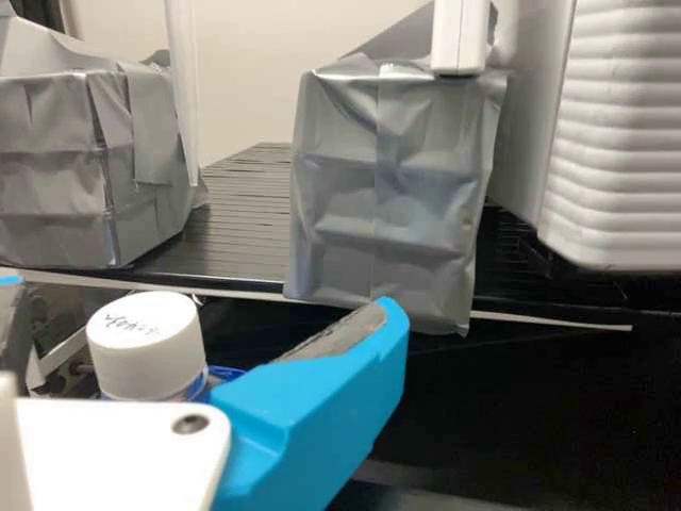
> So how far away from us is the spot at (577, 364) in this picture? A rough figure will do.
I'd estimate 45 cm.
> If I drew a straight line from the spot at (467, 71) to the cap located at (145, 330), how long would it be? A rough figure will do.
approx 15 cm
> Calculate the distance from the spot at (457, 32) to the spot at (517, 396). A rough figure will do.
Approximately 34 cm.
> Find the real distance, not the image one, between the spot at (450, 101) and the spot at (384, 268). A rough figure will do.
My estimate is 8 cm.
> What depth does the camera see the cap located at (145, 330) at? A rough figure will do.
Looks like 17 cm.
